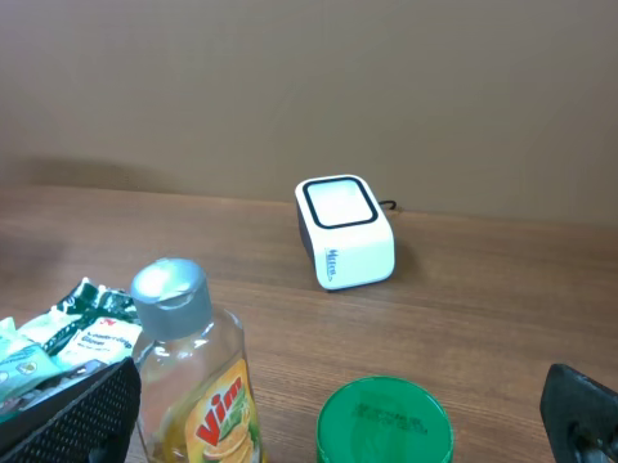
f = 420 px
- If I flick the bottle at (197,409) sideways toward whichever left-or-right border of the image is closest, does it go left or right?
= left
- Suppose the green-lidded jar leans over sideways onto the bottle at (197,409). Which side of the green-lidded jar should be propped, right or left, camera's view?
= left
